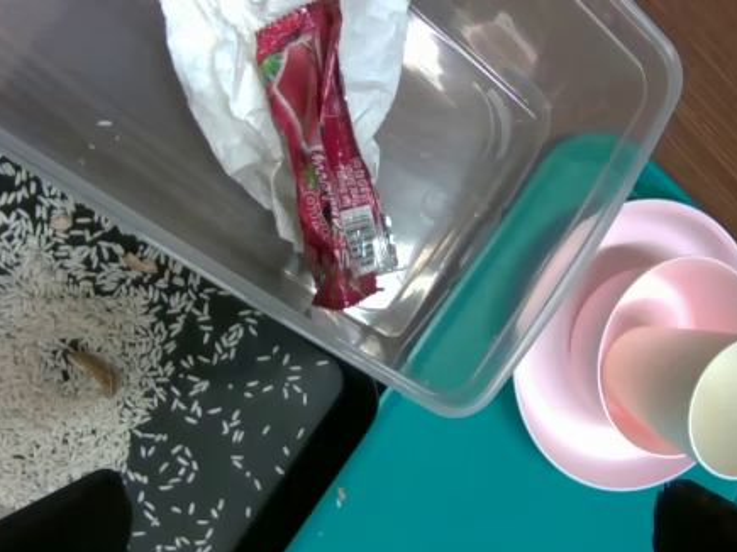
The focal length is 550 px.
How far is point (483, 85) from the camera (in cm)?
31.2
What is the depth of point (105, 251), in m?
0.270
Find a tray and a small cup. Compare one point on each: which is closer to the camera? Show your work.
Tray: at (463, 527), depth ≈ 34.8 cm
Small cup: at (707, 383), depth ≈ 26.9 cm
Comparison: 26.9 < 34.8
Answer: small cup
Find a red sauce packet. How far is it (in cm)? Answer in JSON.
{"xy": [309, 44], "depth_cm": 24.4}
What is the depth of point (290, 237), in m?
0.263
